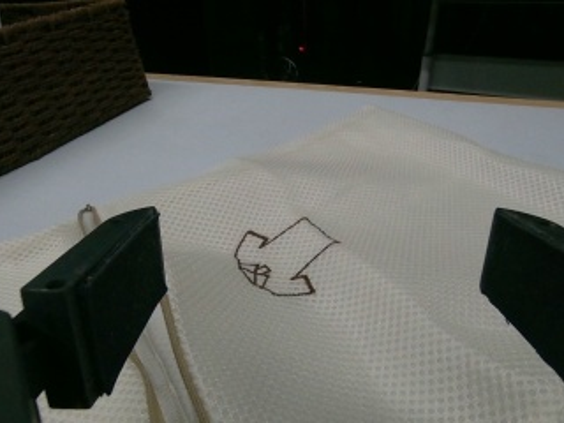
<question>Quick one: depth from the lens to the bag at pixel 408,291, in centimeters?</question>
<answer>about 20.0 cm</answer>
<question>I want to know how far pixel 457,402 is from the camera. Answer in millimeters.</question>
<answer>about 155 mm</answer>
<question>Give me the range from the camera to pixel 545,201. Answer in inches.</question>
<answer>about 10.2 in</answer>
